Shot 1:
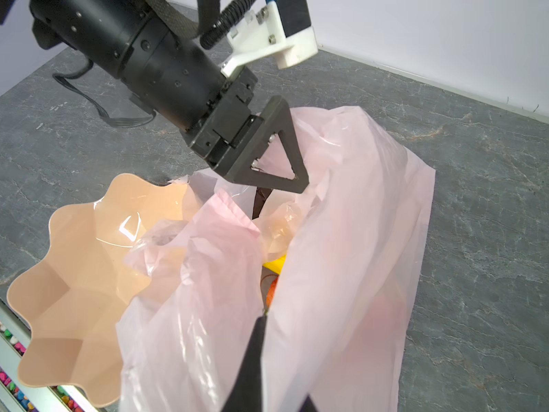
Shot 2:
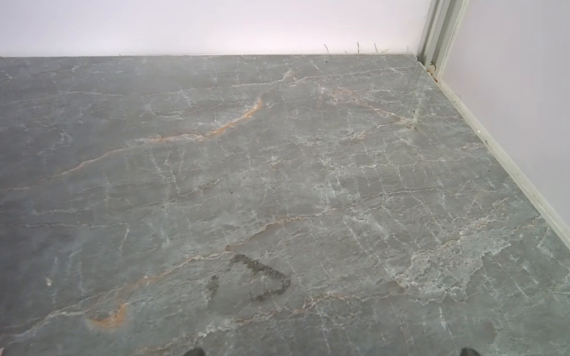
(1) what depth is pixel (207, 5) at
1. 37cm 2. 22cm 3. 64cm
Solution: 1
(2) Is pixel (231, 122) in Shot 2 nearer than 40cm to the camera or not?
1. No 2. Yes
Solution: 2
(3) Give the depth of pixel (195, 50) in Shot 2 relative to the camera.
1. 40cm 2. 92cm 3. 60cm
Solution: 1
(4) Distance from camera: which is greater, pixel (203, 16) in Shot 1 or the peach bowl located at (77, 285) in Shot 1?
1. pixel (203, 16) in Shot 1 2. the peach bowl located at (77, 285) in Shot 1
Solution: 2
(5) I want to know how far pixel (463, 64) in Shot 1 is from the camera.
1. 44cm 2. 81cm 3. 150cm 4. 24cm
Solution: 1
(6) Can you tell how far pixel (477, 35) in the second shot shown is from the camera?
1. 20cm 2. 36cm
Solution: 2
